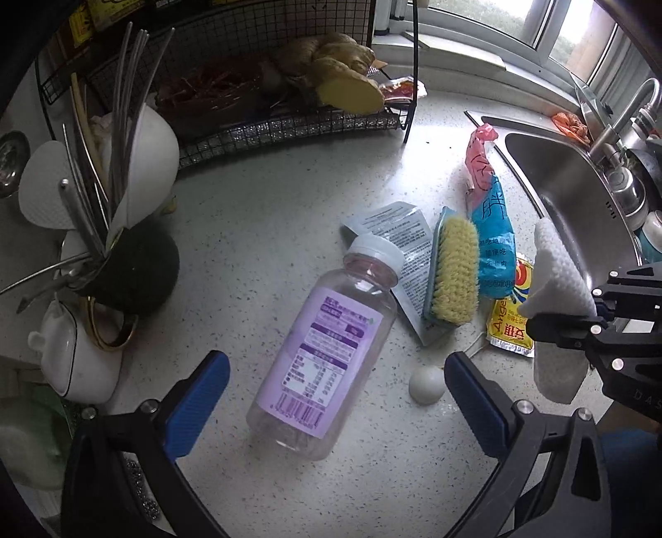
The surface at column 239, row 454 nearer to the lens than the speckled counter at column 257, row 231? Answer yes or no.
yes
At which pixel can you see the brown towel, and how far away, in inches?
I can't spot any brown towel.
What is the distance between the camera and the surface at column 494, row 199?
8.1 inches
Of the surface at column 176, row 238 and the yellow-bristled scrub brush at column 453, row 272, which one is farther from the camera?
the surface at column 176, row 238
At which pixel can you see a small white ball, and how far away, in inches?
column 427, row 383, 7.2 inches
